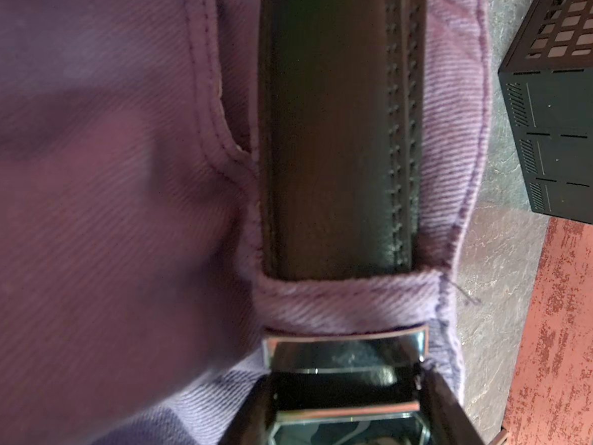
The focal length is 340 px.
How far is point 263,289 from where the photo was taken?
0.084 m

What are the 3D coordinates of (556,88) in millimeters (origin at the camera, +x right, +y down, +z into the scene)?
(250, -120, 284)

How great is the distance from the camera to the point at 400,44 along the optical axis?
7.2 centimetres

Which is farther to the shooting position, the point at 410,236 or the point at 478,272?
the point at 478,272

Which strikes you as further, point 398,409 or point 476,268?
point 476,268

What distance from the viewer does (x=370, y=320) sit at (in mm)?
81

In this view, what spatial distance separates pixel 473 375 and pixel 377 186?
0.459 metres

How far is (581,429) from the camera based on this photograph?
0.522 m

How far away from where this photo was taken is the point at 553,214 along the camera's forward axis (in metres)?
0.435

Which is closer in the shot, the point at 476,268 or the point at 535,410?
the point at 476,268

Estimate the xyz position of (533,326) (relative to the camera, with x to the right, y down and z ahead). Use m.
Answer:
(0.443, 0.183, 0.581)

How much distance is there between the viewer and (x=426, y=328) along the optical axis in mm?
83

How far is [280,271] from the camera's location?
0.279 ft

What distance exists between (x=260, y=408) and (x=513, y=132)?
404mm

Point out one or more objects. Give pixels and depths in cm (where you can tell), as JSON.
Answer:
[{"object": "trousers", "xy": [52, 214]}, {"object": "belt", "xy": [334, 110], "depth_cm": 7.6}]

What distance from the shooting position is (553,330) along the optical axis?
21.95 inches

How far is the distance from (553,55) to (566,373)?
20.75 inches
